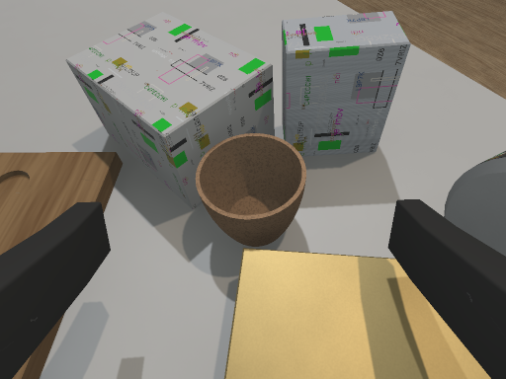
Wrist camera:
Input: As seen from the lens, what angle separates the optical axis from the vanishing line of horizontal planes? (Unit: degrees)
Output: 53°
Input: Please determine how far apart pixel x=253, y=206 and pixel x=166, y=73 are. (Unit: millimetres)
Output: 88 mm
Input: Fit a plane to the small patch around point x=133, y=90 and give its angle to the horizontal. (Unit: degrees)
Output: 0°
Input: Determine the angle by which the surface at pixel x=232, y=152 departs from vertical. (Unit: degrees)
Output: 5°
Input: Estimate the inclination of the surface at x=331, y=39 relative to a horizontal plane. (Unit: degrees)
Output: 0°
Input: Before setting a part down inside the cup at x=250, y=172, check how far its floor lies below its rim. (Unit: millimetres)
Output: 41 mm
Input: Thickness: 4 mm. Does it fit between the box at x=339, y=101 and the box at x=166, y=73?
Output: yes
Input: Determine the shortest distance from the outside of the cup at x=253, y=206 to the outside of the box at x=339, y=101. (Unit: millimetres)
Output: 24 mm
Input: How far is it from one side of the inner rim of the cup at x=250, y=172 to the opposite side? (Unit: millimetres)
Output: 49 mm
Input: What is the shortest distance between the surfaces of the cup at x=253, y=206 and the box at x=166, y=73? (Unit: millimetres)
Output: 6 mm
